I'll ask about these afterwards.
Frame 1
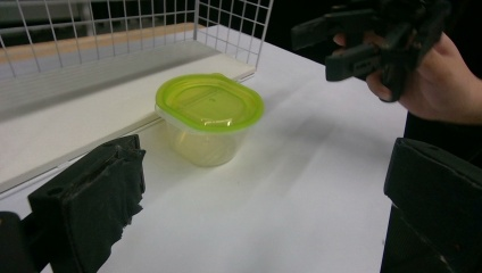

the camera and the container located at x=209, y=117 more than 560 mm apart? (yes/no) no
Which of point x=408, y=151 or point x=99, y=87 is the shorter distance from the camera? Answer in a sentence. Point x=408, y=151 and point x=99, y=87 differ in depth, and the closer of them is point x=408, y=151.
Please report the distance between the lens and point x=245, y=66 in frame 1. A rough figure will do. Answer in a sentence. Looking through the camera, point x=245, y=66 in frame 1 is about 452 mm away.
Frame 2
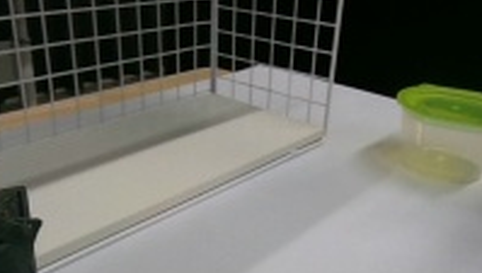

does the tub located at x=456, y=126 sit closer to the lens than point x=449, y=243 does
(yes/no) no
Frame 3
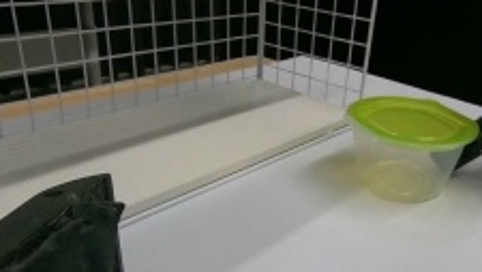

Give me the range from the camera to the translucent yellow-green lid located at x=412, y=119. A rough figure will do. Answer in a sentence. The translucent yellow-green lid located at x=412, y=119 appears at a camera distance of 414 mm.
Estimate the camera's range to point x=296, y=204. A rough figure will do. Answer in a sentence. Looking through the camera, point x=296, y=204 is about 361 mm away.
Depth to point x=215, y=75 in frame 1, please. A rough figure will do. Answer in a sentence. From where the picture was taken, point x=215, y=75 in frame 1 is about 288 mm away.
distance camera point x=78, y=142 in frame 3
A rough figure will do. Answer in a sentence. The distance between the lens and point x=78, y=142 in frame 3 is 416 mm.
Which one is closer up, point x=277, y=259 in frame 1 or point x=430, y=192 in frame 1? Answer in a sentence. Comparing point x=277, y=259 in frame 1 with point x=430, y=192 in frame 1, the nearer to the camera is point x=430, y=192 in frame 1.
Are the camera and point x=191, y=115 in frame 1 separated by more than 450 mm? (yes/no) no
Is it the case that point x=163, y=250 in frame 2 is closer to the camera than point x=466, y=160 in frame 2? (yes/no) yes
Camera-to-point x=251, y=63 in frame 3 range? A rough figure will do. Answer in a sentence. Along the camera's viewing axis, point x=251, y=63 in frame 3 is 737 mm out.
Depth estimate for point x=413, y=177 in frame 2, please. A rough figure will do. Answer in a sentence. Point x=413, y=177 in frame 2 lies at roughly 468 mm from the camera.
